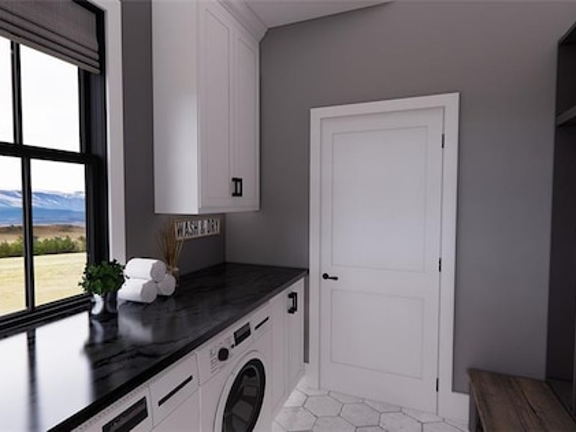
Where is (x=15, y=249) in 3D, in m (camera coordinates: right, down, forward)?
(-1.13, 0.14, 1.48)

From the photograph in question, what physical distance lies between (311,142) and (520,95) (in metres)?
1.28

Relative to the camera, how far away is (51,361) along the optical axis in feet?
3.69

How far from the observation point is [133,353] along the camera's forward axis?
3.92 feet

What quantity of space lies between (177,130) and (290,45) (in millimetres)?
1199

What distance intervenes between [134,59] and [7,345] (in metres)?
1.52

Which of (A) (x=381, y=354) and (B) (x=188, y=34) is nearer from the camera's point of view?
(B) (x=188, y=34)

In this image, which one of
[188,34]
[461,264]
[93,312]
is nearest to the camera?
[93,312]

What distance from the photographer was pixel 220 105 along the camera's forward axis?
2279 millimetres

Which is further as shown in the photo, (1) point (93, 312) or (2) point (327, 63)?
(2) point (327, 63)

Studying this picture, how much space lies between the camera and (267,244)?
2876 millimetres

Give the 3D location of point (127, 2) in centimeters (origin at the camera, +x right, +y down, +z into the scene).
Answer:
(-86, -114, 194)

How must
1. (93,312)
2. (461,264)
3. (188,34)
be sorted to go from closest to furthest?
(93,312) < (188,34) < (461,264)

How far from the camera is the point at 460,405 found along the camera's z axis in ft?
8.06

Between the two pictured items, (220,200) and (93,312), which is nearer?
(93,312)

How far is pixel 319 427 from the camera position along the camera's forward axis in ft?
7.65

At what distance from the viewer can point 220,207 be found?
230 cm

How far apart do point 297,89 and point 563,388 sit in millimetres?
2430

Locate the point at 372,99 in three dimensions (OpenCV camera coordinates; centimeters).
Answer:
(56, -79, 256)

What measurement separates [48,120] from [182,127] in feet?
2.17

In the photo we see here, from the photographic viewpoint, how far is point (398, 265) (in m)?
2.57

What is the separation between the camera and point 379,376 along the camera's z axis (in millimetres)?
2656

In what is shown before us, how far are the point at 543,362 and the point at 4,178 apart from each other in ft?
9.69
